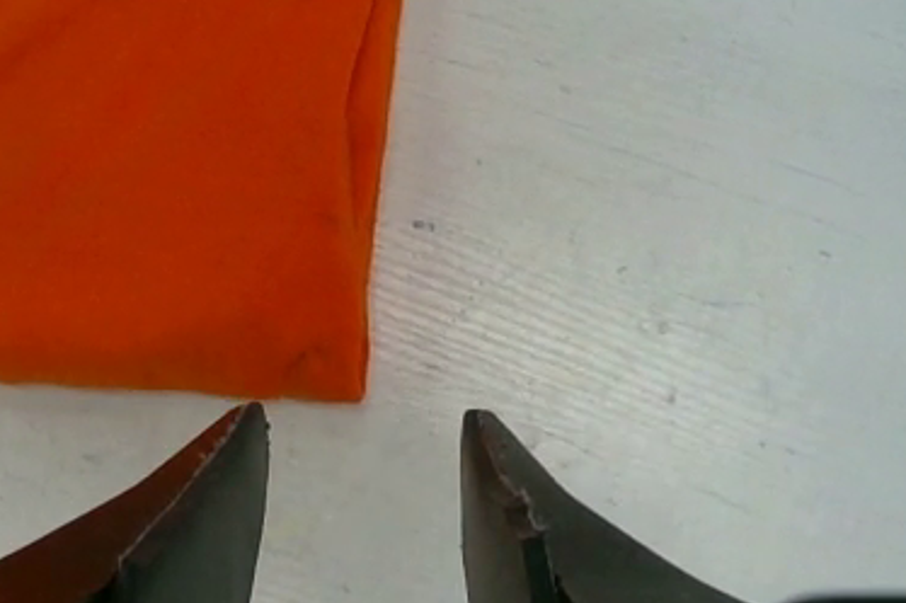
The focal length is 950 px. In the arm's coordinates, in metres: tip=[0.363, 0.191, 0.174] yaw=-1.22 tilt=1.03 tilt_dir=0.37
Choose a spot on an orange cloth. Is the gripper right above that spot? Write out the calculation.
Orange cloth: at (47, 124)
Spot straight below the gripper: (393, 446)
Offset right in the image ≈ -0.105 m
Offset up in the image ≈ 0.096 m
Image right, in the arm's axes = (cos(yaw), sin(yaw)) = (cos(-1.22), sin(-1.22)) = (0.344, -0.939)
Image up, in the arm's axes = (-sin(yaw), cos(yaw)) = (0.939, 0.344)
Move = offset right * image right + offset up * image up = -0.105 * (0.344, -0.939) + 0.096 * (0.939, 0.344) = (0.054, 0.132) m
Target = tip + move = (0.363, 0.191) + (0.054, 0.132) = (0.417, 0.323) m
Length of the move = sqrt(0.054^2 + 0.132^2) = 0.143 m
Lined up (within 0.02 m)? 0.143 >= 0.02, so no
